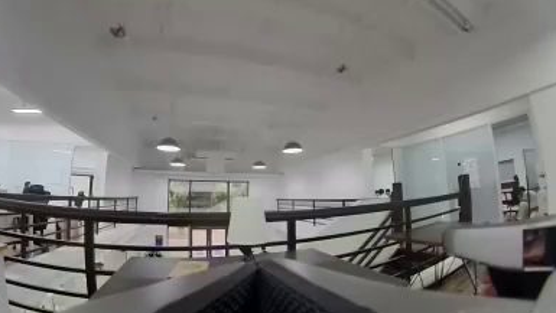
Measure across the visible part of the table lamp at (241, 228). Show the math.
True size ≈ 13.3 cm
Edges: (228, 228), (265, 228)
Size in the image = 265 - 228 = 37 px
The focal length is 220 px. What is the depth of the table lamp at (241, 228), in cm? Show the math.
Depth = focal length × true size / size in the image = 220 × 13.3 / 37 = 79.1 cm
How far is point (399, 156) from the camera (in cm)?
520.2
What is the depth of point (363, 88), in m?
4.39
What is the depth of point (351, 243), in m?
3.52
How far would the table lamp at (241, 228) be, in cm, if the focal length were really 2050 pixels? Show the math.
Depth = focal length × true size / size in the image = 2050 × 13.3 / 37 = 736.9 cm
